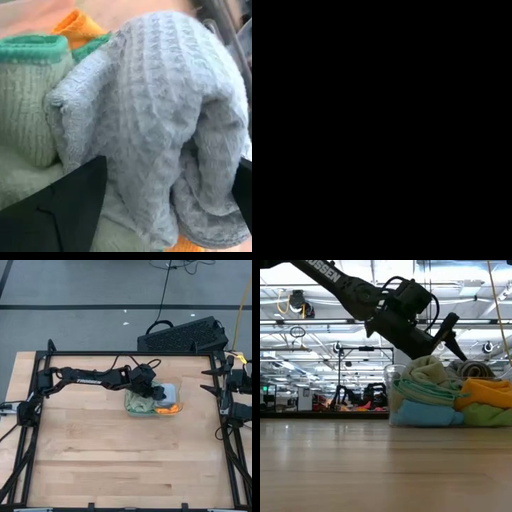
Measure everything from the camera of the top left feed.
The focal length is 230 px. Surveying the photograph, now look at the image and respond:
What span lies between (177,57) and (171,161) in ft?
0.127

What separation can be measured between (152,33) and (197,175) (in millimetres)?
62

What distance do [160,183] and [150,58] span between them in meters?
0.047

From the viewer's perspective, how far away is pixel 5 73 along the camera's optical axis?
0.084 meters

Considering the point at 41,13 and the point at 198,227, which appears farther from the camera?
the point at 41,13

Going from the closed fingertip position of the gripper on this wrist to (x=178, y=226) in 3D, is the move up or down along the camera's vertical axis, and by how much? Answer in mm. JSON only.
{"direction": "down", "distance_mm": 24}

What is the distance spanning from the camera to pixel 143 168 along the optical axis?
0.084 meters

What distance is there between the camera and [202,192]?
0.091m

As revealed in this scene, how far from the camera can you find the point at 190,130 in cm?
8.1

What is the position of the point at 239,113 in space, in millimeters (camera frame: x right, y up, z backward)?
(42, 5, -80)

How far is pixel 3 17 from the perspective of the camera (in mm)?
149

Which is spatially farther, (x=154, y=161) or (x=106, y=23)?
(x=106, y=23)

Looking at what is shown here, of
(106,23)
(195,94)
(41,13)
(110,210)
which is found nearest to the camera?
(195,94)

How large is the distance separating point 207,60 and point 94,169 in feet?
0.196

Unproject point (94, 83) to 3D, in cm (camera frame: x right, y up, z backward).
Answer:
(-1.2, 1.7, -9.3)

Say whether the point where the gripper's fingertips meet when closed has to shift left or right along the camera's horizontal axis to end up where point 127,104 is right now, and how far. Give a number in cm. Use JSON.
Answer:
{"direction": "left", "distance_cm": 2.0}

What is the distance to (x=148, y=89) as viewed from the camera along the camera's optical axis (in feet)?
0.266

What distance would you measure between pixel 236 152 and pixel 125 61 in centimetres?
5.7

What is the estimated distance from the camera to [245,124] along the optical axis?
8.3 cm

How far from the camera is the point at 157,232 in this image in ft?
0.293

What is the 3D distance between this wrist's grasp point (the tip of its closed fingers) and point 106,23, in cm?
14.9

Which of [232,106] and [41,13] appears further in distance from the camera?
[41,13]

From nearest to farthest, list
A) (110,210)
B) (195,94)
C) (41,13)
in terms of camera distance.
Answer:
1. (195,94)
2. (110,210)
3. (41,13)

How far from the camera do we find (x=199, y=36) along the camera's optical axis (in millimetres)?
93

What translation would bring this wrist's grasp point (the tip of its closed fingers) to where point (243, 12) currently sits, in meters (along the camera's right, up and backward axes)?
(0.192, 0.227, -0.284)

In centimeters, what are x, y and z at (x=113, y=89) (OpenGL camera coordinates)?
(-0.5, 1.5, -9.5)

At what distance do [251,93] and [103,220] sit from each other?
32.6 centimetres
